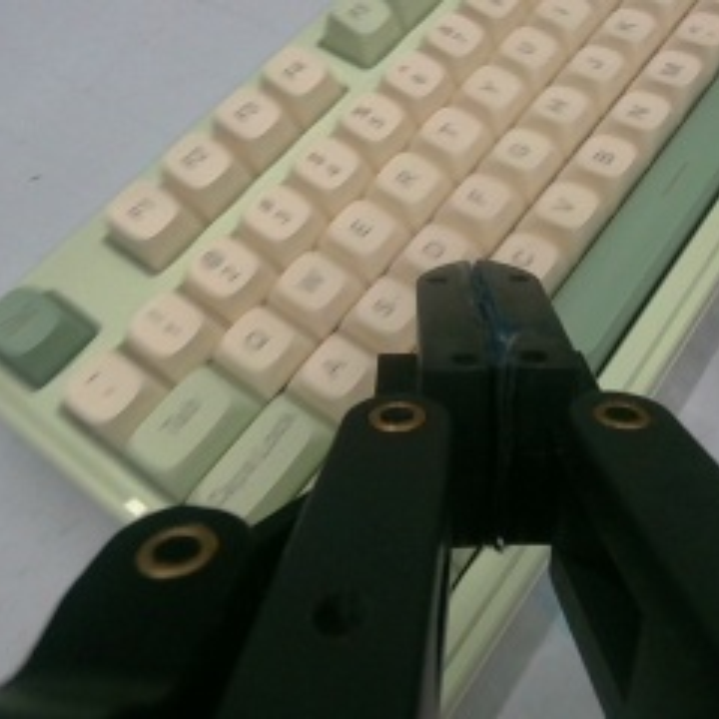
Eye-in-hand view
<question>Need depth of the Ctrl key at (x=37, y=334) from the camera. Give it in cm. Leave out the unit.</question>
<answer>14.6</answer>
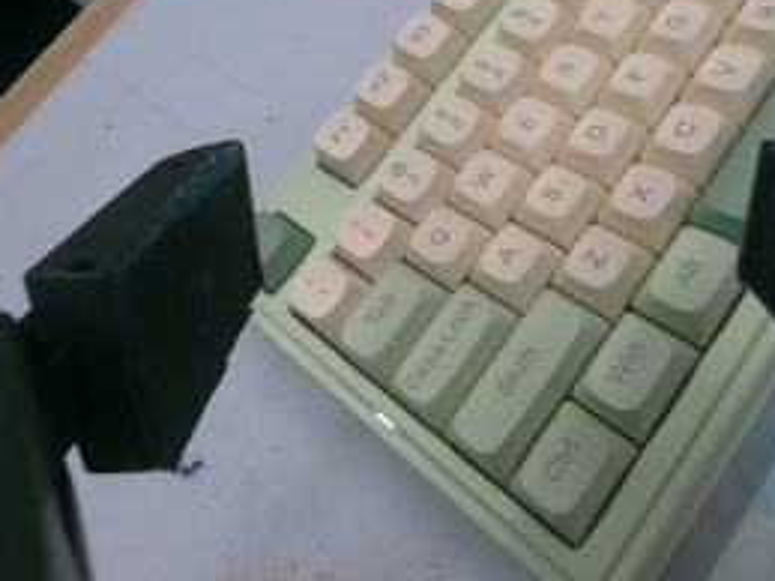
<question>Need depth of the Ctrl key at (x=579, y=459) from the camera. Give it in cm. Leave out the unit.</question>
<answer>12.7</answer>
